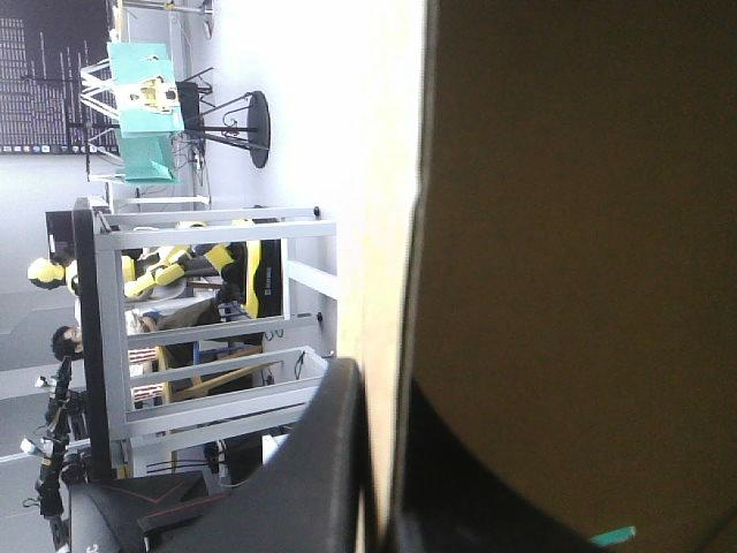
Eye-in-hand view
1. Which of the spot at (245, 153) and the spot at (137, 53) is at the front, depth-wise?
spot at (137, 53)
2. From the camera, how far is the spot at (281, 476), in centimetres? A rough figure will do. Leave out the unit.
7
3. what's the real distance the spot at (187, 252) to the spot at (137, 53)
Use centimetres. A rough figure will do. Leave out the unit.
108
